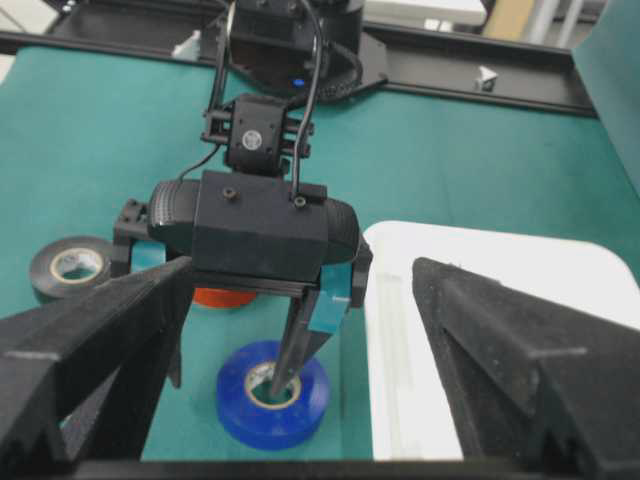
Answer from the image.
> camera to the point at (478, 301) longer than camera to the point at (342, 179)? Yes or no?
no
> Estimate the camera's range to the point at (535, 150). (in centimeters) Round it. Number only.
73
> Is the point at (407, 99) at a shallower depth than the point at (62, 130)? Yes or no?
no
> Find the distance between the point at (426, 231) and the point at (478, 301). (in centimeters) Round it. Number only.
42
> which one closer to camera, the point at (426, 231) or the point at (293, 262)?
point at (293, 262)
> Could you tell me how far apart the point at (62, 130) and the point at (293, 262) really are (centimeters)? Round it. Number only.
44
